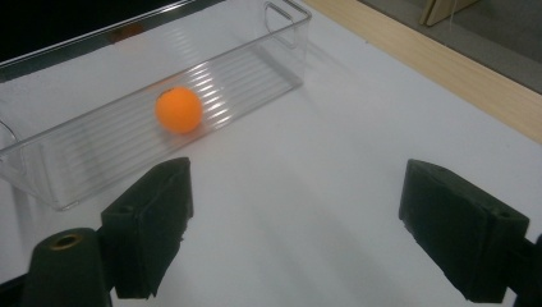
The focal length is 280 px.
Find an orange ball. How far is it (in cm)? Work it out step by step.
Pixel: (178, 108)
Edge pixels: (158, 121), (198, 101)
Span in pixels = √((198 − 158)² + (121 − 101)²) = 45 px
Real span ≈ 3.8 cm
Depth = focal length × real span ÷ span in pixels = 280 × 3.8 ÷ 45 = 23.6 cm
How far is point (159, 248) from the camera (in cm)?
6.9
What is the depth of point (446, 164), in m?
0.231
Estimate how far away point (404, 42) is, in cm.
36.0
